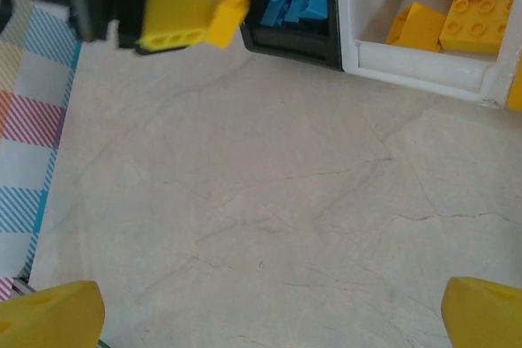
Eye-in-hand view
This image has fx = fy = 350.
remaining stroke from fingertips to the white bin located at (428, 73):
17.4 cm
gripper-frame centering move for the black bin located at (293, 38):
2.2 cm to the right, 3.9 cm up
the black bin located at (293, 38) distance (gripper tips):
26.5 cm
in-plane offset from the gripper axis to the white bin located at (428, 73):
11.0 cm to the right, 2.6 cm up
